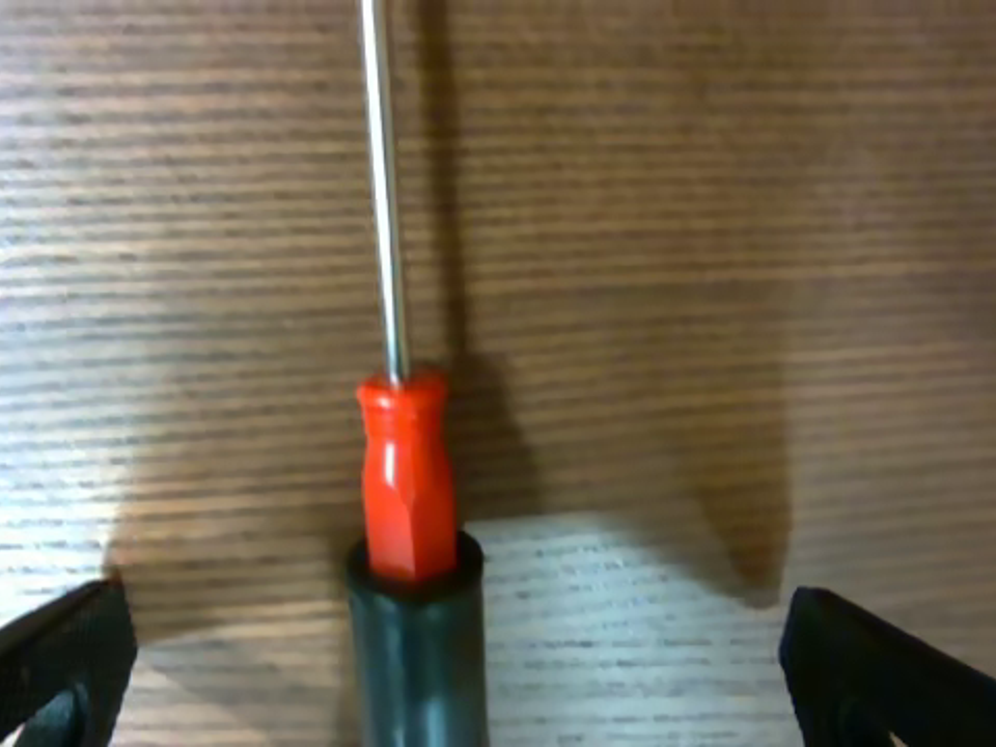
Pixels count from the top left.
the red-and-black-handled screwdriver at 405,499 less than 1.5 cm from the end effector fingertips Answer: no
